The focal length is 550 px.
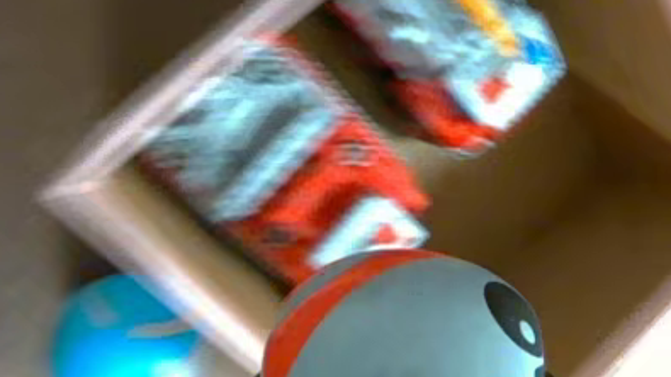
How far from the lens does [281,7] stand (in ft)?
0.492

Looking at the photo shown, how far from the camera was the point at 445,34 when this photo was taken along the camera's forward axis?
189 millimetres

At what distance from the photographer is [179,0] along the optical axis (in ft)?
0.764

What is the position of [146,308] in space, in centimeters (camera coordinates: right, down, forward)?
(-6.9, 4.5, 21.4)

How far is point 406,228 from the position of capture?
19.0 cm

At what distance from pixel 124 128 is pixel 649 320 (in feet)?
0.674

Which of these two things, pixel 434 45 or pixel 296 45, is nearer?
pixel 434 45

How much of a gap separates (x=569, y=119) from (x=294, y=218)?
17.8cm

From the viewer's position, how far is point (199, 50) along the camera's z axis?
23.9 centimetres

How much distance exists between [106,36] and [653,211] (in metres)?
0.255

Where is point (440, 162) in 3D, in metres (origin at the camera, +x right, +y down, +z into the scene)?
(0.054, -0.013, 0.276)

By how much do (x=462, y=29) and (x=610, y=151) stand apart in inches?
5.99

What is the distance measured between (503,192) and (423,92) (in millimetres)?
100

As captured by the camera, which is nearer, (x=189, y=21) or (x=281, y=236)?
(x=281, y=236)

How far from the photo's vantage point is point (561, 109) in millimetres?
286

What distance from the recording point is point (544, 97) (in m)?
0.282

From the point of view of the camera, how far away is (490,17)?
0.185m

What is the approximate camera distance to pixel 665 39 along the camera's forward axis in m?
0.198

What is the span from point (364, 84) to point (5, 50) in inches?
5.51

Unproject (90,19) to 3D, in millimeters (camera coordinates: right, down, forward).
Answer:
(-93, -65, 228)

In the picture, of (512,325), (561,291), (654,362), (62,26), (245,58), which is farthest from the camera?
(654,362)

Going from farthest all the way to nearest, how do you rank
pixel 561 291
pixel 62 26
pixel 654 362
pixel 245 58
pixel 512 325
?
pixel 654 362, pixel 561 291, pixel 62 26, pixel 245 58, pixel 512 325

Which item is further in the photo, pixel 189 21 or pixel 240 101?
pixel 189 21
